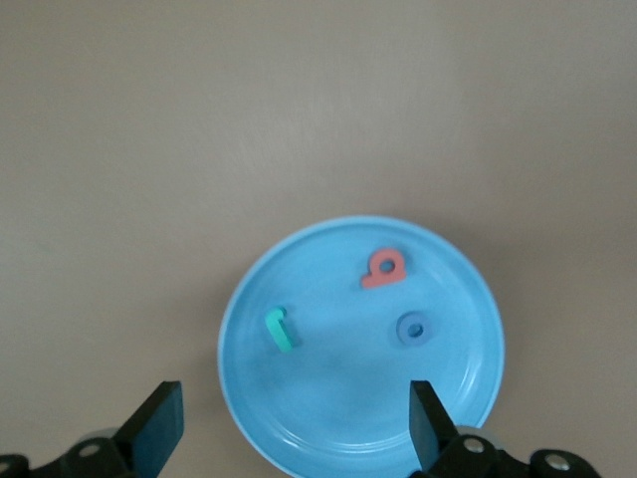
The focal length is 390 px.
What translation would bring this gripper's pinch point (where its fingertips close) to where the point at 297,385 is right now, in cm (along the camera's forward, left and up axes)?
(12.4, 0.8, -4.4)

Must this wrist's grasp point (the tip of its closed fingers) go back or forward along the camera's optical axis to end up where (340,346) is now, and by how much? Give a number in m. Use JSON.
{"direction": "forward", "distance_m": 0.122}

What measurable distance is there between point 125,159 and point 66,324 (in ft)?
0.429

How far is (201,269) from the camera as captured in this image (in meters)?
0.283

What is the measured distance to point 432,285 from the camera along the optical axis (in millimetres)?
280

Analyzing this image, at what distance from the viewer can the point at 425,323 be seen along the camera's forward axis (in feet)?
0.920

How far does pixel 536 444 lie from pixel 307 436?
181mm

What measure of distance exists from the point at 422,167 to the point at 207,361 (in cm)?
21.5

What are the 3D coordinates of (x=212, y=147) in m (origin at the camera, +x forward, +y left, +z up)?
(0.275, 0.078, 0.068)

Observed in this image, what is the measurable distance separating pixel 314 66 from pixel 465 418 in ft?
0.902

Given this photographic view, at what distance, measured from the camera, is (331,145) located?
10.88 inches

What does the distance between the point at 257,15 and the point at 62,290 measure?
0.799ft

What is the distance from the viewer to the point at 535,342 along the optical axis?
0.293 m

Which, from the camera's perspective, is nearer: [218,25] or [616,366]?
[218,25]

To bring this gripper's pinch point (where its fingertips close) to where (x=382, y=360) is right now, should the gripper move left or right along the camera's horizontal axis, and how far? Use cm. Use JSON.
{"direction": "right", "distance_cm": 5.6}

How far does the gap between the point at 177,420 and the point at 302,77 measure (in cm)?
22.7

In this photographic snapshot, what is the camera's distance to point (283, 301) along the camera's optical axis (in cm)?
28.1

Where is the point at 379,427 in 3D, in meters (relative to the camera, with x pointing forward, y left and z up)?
(0.293, -0.044, -0.141)

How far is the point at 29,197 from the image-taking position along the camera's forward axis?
0.906 feet

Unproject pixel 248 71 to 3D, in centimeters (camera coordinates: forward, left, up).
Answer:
(27.0, 5.2, 12.1)

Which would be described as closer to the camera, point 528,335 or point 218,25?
point 218,25

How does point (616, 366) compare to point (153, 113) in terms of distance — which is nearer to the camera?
point (153, 113)

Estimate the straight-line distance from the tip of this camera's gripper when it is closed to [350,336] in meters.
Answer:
0.126

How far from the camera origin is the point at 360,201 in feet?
0.921

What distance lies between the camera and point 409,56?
0.271m
